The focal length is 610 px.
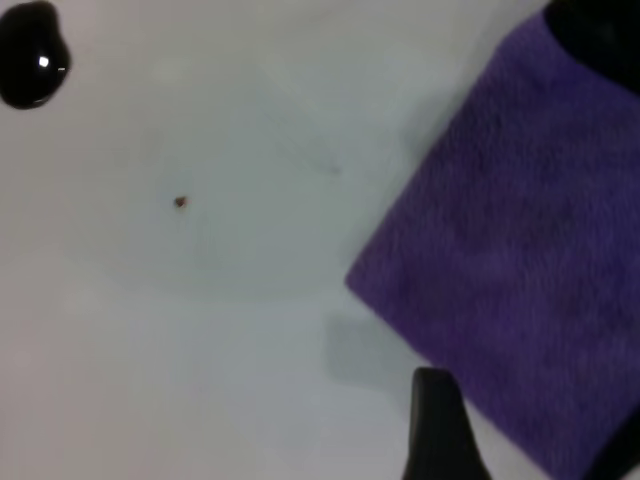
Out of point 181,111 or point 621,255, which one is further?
point 181,111

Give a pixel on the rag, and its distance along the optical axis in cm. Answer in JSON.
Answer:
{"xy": [520, 230], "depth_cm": 20.6}

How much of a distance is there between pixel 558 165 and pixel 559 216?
0.055ft

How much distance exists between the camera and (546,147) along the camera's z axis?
0.202m

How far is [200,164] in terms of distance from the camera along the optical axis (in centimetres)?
22.4

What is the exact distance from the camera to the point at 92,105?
8.95 inches

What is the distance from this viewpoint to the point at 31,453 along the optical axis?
24.3 centimetres

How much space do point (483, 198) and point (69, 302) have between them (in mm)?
158

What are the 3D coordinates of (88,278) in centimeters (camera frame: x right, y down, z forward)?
(-8.6, 1.3, 23.3)

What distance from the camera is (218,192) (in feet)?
0.733

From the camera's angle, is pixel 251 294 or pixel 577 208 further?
pixel 251 294

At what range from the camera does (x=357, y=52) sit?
21.2cm

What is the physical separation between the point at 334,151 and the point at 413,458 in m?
0.144

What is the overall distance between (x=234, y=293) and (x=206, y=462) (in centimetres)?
6.6

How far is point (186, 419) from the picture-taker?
0.764 feet

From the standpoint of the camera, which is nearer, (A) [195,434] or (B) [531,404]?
(B) [531,404]

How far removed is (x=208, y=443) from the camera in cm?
23.2

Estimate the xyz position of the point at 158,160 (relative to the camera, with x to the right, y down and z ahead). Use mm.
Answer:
(-58, -31, 226)
